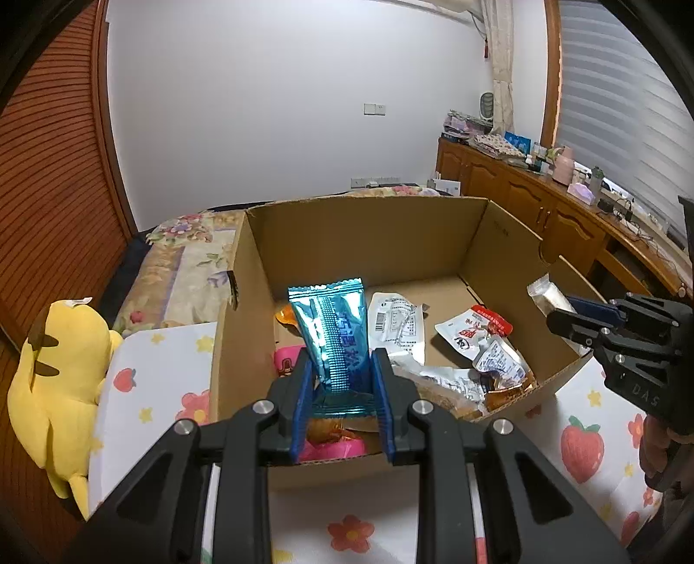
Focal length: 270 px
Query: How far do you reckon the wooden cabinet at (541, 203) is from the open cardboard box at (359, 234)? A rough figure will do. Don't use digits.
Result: one thousand four hundred seventeen millimetres
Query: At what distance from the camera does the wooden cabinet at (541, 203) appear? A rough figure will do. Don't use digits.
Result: one thousand one hundred twenty-eight millimetres
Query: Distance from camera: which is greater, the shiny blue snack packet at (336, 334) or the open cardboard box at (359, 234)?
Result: the open cardboard box
